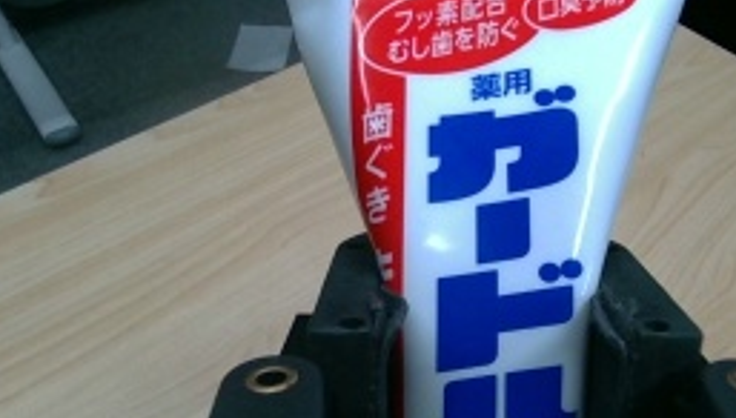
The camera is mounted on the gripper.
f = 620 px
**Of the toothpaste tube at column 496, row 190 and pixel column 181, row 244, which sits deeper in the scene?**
Pixel column 181, row 244 is deeper.

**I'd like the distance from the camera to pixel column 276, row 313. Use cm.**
I'd say 31.9 centimetres.

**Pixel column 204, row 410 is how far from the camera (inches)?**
Roughly 11.2 inches from the viewpoint.

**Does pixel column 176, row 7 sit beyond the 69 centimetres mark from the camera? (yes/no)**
Yes.

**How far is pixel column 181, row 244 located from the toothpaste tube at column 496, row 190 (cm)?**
Best guess: 29.2 centimetres.

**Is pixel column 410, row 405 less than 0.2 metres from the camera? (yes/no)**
Yes.

